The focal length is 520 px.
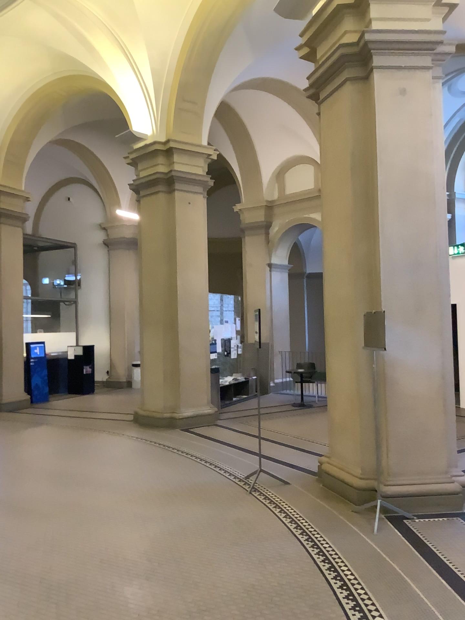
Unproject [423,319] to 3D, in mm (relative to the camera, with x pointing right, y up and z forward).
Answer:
(1722, -147, 4617)

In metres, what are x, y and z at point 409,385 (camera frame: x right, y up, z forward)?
(1.58, -0.73, 4.59)

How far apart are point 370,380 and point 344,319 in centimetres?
63

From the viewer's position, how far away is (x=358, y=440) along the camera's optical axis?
15.8 feet

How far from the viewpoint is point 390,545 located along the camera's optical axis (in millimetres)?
3719

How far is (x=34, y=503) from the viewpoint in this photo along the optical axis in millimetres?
4707

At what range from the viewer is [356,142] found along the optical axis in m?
4.86

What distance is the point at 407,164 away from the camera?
468 cm

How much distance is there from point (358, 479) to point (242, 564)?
1.69 meters

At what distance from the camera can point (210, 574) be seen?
3352 millimetres

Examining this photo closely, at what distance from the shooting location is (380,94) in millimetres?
4703

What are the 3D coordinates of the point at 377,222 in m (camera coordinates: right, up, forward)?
(1.31, 0.72, 4.62)

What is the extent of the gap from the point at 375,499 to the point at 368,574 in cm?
119

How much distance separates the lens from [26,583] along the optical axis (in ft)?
10.8

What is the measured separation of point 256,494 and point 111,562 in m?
1.71

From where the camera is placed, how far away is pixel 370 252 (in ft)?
15.4
